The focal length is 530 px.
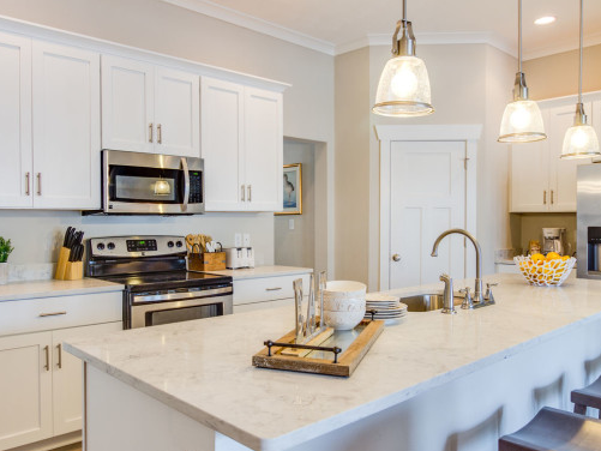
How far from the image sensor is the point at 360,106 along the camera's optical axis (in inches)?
190

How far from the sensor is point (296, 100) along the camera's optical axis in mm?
4738

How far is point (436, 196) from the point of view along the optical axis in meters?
4.80

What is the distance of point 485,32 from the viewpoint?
15.5 feet

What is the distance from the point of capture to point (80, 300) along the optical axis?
2734 millimetres

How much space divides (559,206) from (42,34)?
430cm

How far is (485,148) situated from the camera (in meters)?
4.80

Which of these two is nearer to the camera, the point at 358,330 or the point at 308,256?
the point at 358,330

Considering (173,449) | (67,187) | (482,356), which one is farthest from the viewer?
(67,187)

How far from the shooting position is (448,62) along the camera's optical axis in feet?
15.8

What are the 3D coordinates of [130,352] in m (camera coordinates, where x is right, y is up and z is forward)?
(-0.45, -0.34, 1.38)

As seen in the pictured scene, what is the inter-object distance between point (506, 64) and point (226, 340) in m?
4.55

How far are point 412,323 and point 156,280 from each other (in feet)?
5.94

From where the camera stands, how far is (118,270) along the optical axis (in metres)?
3.40

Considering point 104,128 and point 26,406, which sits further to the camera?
point 104,128

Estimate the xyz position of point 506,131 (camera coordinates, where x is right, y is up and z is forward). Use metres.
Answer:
(0.91, 0.42, 2.46)

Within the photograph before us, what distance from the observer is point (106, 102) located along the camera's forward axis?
3.14 metres

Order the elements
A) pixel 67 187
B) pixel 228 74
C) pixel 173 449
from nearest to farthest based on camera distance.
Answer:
1. pixel 173 449
2. pixel 67 187
3. pixel 228 74

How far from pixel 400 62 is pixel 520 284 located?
1635 millimetres

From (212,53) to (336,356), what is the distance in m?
3.41

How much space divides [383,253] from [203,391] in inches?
150

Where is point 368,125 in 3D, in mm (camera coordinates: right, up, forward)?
(597, 885, 4791)

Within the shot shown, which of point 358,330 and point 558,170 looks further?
point 558,170
